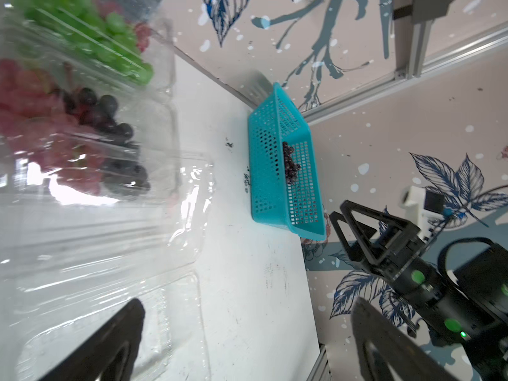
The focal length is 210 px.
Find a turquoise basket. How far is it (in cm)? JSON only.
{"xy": [286, 207], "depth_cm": 42.5}
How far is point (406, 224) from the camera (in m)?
0.264
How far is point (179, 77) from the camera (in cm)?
40.2
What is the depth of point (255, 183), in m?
0.514
